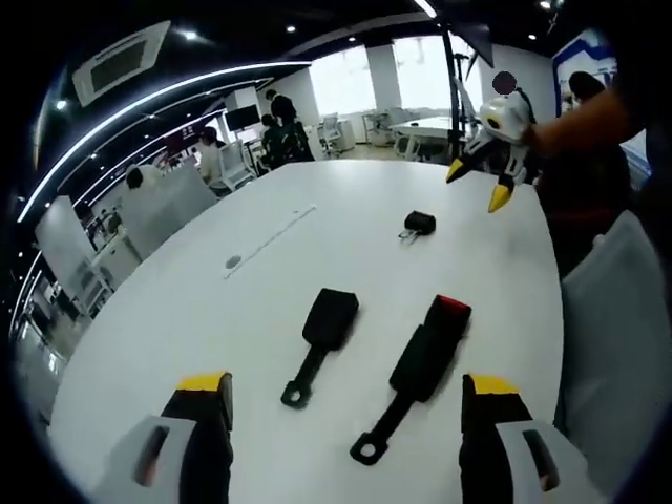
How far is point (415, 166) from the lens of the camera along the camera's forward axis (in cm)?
72.4

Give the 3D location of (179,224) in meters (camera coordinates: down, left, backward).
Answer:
(-0.202, 0.755, -0.788)

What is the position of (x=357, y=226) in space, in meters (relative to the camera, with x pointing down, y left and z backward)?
(-0.090, -0.026, -0.465)

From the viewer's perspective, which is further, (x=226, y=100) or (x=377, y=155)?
(x=226, y=100)

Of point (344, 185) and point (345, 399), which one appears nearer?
point (345, 399)

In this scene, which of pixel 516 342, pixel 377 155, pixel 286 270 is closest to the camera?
pixel 516 342

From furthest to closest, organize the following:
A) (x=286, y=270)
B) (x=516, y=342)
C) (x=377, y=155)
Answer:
1. (x=377, y=155)
2. (x=286, y=270)
3. (x=516, y=342)

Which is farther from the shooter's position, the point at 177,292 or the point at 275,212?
the point at 275,212

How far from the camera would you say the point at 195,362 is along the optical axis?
0.881 feet

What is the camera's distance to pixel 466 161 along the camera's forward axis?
302 millimetres

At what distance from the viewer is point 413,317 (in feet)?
0.900

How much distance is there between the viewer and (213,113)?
4.063 meters

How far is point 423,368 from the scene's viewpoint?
19.4 cm

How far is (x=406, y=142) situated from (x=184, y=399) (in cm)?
270.1

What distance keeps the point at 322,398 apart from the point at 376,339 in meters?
0.096

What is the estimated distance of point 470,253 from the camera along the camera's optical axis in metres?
0.339

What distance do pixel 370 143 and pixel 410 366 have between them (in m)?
4.782

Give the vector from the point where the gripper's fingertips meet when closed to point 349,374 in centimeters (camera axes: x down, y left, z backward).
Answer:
(6.2, -0.1, -11.8)

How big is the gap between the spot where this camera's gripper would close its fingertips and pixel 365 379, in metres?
0.129

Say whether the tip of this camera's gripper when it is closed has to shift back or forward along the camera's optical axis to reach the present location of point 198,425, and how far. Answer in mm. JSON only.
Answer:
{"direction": "back", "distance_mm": 64}

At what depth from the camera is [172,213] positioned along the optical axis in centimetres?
76.4

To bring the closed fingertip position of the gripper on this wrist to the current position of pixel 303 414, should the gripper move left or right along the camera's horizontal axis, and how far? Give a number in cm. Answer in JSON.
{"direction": "left", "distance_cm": 4.9}

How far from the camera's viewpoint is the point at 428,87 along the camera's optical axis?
278.9 cm

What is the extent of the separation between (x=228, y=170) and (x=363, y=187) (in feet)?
7.781

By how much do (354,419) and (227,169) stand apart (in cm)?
282.8

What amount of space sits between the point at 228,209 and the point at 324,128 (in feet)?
12.779

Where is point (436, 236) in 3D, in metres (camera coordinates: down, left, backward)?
(-0.060, -0.170, -0.390)
